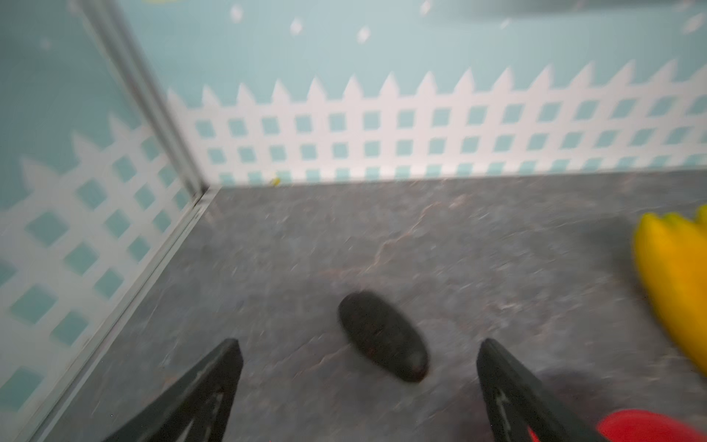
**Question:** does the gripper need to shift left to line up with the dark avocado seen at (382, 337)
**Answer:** No

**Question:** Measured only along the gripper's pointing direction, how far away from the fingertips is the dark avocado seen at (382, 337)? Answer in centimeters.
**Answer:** 8.3 cm

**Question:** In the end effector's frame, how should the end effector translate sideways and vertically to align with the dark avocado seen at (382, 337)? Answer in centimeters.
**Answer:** 2.4 cm to the right, 9.4 cm down

